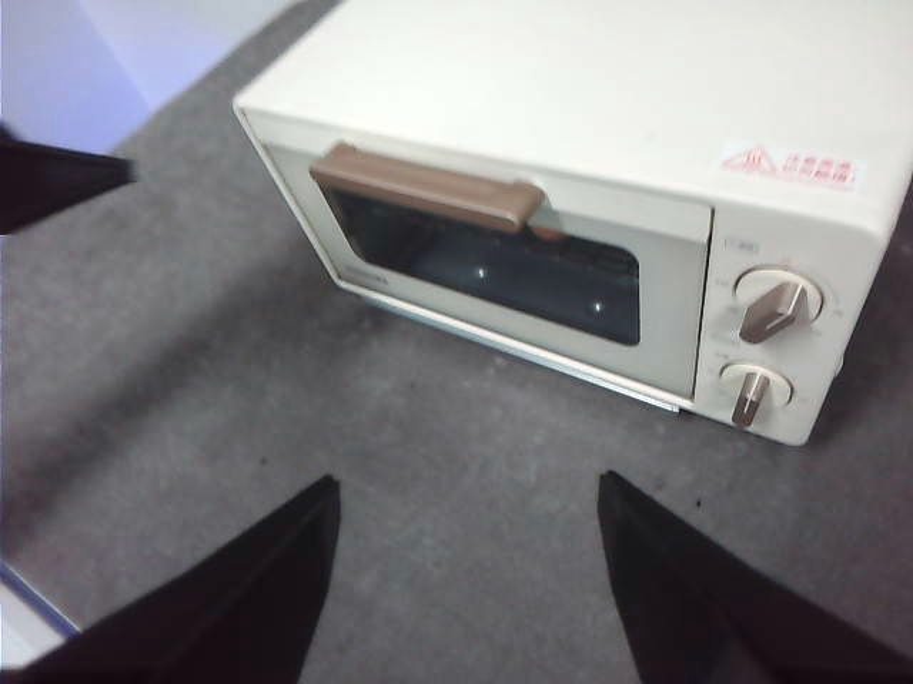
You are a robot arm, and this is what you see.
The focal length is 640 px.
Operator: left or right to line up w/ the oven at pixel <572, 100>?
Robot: Right.
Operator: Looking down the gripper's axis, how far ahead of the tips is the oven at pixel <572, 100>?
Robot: 24.1 centimetres.
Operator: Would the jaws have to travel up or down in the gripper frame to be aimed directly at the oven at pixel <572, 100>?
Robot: Up.
